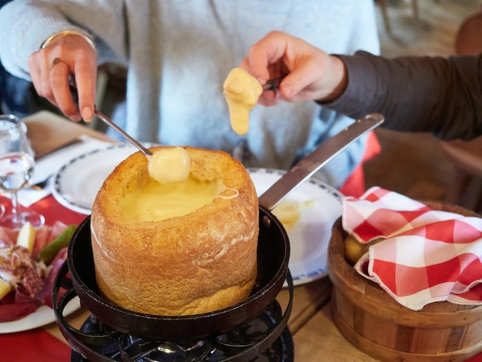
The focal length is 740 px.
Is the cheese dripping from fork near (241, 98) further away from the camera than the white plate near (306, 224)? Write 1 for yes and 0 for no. 0
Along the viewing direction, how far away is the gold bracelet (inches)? 38.1 inches.
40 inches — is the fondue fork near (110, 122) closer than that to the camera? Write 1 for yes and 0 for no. 1
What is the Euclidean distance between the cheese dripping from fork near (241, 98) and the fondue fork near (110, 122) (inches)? 5.6 inches.
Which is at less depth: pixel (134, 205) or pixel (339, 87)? Pixel (134, 205).
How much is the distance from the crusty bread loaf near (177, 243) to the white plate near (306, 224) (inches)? 12.9 inches.
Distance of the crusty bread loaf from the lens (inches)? 23.4 inches.
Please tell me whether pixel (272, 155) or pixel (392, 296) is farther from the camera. Pixel (272, 155).
